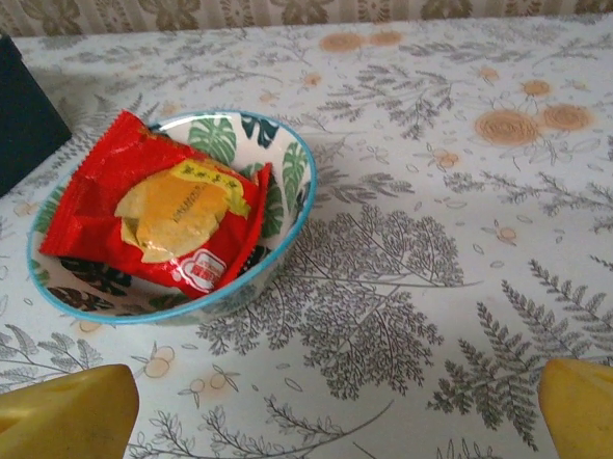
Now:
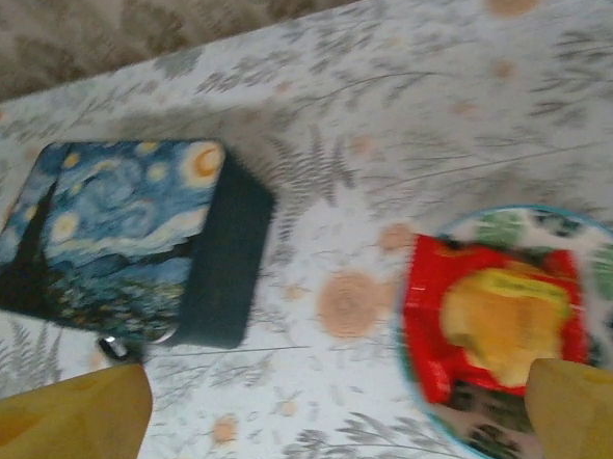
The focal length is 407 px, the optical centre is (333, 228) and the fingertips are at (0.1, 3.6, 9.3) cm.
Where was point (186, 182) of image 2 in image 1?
out of view
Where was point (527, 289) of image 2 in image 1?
[207, 177]
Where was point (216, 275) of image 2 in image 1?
out of view
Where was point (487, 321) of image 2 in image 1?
[156, 197]
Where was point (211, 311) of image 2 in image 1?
out of view
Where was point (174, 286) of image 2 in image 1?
out of view
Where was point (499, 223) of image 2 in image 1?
[214, 129]
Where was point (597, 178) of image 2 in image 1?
[352, 154]
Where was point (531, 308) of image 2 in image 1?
[201, 191]
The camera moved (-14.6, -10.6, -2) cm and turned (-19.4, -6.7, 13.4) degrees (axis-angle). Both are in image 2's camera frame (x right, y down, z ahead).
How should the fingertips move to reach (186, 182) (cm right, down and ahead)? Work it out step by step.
Same point in image 1: out of view, so can't triangulate
Estimated depth ≈ 25.1 cm
Right of the camera = (x − centre x) × depth / focal length = (186 − 333) × 25.1 / 407 = -9.1 cm
Down from the camera = (y − centre y) × depth / focal length = (182 − 228) × 25.1 / 407 = -2.8 cm
Offset = (right, down, depth) − fingertips = (-9.1, -2.8, 25.1) − (0.1, 3.6, 9.3) = (-9.2, -6.4, 15.8) cm
Between the fingers? no
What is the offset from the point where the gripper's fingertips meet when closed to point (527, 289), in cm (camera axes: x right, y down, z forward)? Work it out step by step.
Same point in image 1: (207, 177)
Lens distortion: small
With the camera's turn undone = (207, 177) rotated by (19.4, 6.7, -13.4) degrees = (223, 59)
Shift in x = 223 − 527 = -304 px
Pixels from centre = 223 − 333 = -110 px
Depth = (focal length × move right − pixels from centre × move ahead) / shift = (407 × (-14.6) − (-110) × (-2)) / (-304) = (-5942.2 − 220) / (-304) = -6162.2 / (-304) = 20.3 cm
Right of the camera = (x − centre x) × depth / focal length = (527 − 333) × 20.3 / 407 = 9.7 cm
Down from the camera = (y − centre y) × depth / focal length = (289 − 228) × 20.3 / 407 = 3.0 cm
Offset = (right, down, depth) − fingertips = (9.7, 3.0, 20.3) − (0.1, 3.6, 9.3) = (9.6, -0.6, 11.0) cm
Between the fingers? no
